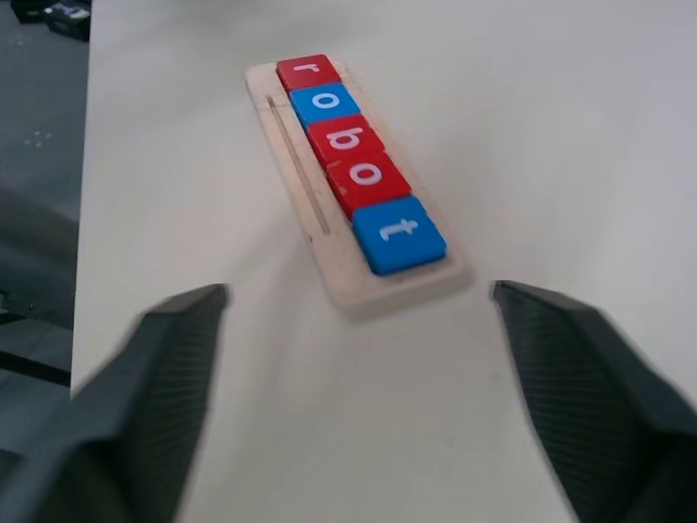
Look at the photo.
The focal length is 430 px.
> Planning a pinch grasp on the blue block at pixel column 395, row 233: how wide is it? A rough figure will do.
3 centimeters or so.
